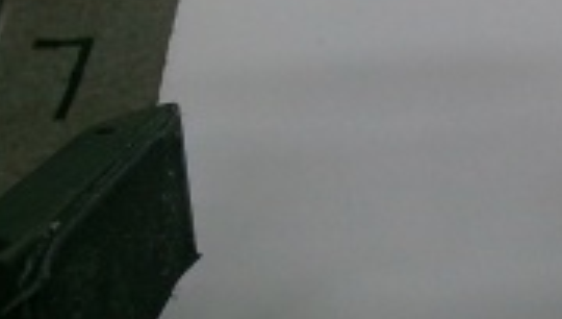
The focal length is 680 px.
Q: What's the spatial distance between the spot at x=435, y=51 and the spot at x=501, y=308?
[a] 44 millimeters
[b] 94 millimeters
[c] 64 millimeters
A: [c] 64 millimeters
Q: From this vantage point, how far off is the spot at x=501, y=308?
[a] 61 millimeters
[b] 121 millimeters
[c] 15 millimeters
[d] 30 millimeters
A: [b] 121 millimeters
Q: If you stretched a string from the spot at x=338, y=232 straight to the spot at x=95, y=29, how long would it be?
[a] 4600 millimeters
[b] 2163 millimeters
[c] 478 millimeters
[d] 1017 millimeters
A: [d] 1017 millimeters
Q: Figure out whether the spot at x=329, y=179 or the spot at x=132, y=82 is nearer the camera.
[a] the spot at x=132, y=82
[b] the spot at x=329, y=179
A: [b] the spot at x=329, y=179
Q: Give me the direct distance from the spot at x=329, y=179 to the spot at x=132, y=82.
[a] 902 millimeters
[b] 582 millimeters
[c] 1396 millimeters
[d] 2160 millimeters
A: [a] 902 millimeters
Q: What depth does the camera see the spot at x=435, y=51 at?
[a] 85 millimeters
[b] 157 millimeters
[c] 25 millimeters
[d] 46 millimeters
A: [b] 157 millimeters
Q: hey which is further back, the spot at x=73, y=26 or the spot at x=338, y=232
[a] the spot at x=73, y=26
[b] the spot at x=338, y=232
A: [a] the spot at x=73, y=26
